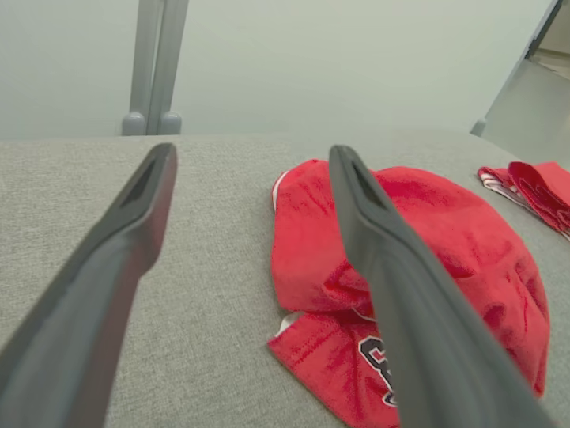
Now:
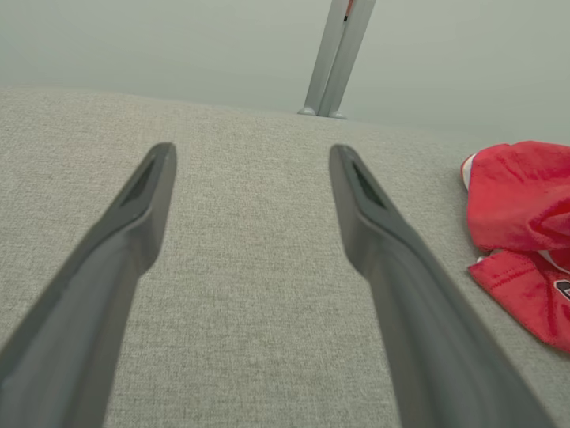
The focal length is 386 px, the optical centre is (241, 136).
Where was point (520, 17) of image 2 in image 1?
[335, 1]
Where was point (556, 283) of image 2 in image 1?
[361, 344]
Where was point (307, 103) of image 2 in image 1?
[132, 107]
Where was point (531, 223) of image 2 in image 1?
[327, 283]
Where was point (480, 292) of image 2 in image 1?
[282, 373]
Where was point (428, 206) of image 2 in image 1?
[232, 254]
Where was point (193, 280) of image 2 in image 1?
out of view
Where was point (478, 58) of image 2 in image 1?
[302, 43]
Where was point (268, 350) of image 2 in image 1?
out of view
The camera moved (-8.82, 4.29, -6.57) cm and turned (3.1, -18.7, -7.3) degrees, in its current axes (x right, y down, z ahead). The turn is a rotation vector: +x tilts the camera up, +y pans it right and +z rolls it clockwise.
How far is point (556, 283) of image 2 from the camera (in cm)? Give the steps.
In image 1: (361, 344)
Lens distortion: too large to triangulate
Depth by eye ≈ 24.0 cm
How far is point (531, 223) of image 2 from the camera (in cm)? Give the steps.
In image 1: (327, 283)
Lens distortion: small
Corrected for the turn = (327, 283) rotated by (-3.1, 18.7, 7.3) degrees = (454, 350)
Shift in y = 350 − 223 = 127 px
Pixels from centre = 350 − 136 = 214 px
Depth = (focal length × move down − pixels from centre × move ahead) ÷ shift = (386 × 4.29 − 214 × (-6.57)) ÷ 127 = (1655.94 − (-1405.98)) ÷ 127 = 3061.92 ÷ 127 = 24.1 cm
